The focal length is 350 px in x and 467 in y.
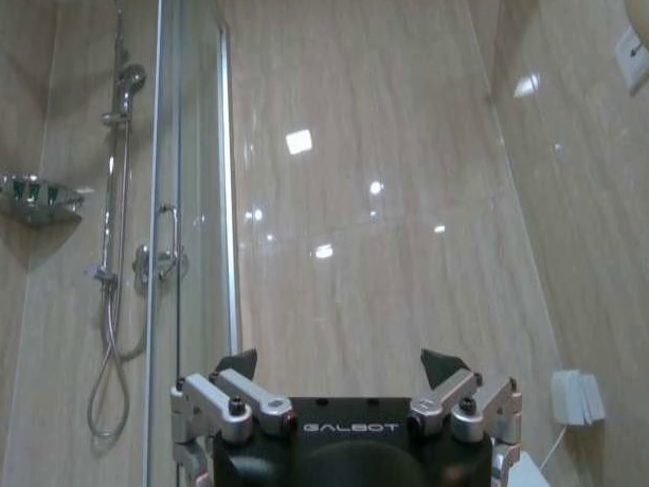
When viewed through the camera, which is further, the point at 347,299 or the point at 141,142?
the point at 141,142

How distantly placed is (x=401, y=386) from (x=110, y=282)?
114.3cm

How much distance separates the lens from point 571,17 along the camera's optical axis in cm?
93.0

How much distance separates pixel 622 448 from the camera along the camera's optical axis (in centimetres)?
91.4

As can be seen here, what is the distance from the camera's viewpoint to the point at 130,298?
52.63 inches

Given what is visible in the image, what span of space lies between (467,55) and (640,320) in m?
0.989

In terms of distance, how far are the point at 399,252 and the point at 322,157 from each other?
42.8 cm

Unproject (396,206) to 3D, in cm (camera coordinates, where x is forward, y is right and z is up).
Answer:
(134.2, 27.7, 10.8)

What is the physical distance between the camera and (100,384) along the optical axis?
49.45 inches

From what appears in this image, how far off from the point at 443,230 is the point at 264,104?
0.846 m

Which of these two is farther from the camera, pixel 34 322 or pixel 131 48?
pixel 131 48

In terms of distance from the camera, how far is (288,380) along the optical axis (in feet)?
3.961

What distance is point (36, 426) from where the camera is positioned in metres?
1.235

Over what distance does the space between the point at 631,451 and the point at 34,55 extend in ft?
8.069

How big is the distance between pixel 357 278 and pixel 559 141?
71.4 cm

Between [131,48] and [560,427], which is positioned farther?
[131,48]

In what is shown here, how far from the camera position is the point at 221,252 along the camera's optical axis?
1271mm

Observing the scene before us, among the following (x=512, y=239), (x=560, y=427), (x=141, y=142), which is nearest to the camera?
(x=560, y=427)

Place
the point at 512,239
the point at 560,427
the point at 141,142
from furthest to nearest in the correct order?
the point at 141,142
the point at 512,239
the point at 560,427

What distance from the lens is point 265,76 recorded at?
1.533 meters

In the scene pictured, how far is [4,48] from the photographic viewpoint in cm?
143.5

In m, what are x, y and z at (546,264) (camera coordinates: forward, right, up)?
(1.165, 0.749, -0.052)

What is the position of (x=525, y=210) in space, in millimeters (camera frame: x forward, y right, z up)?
(1259, 732, 92)
